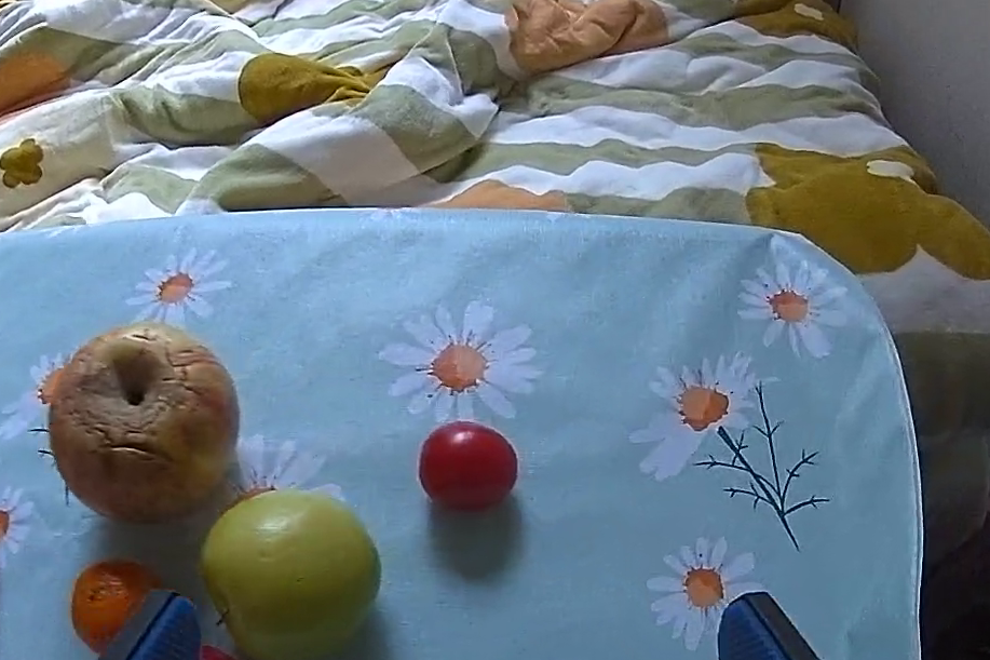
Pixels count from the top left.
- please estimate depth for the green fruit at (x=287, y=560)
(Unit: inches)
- ~7.0 in
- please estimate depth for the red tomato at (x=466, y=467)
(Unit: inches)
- ~8.5 in
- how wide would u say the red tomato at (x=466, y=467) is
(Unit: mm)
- ~33 mm
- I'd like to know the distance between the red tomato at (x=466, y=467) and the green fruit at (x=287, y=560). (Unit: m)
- ~0.068 m
